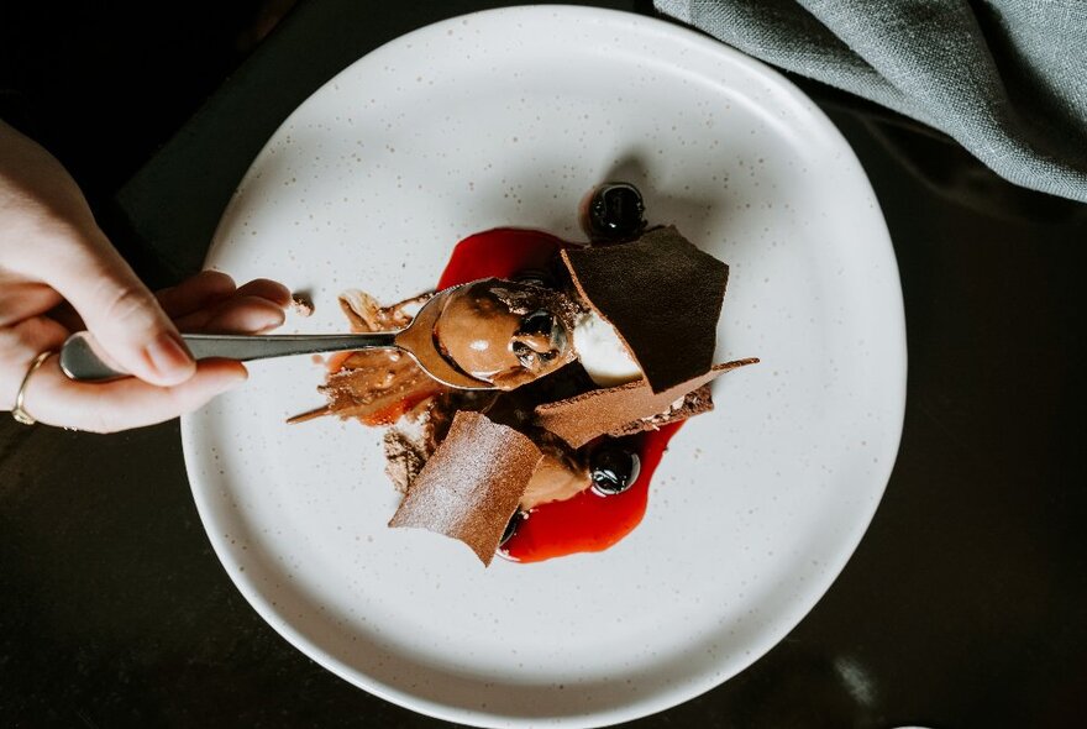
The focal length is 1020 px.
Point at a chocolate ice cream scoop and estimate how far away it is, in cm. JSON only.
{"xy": [505, 331], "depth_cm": 34.6}
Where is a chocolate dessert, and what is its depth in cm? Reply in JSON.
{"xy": [549, 383], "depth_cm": 38.1}
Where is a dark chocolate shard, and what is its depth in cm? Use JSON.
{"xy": [618, 407], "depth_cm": 35.5}
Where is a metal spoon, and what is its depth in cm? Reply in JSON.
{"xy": [261, 347], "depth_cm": 31.5}
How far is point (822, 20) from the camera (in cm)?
35.9
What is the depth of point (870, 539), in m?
0.392
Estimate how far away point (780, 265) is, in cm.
38.9
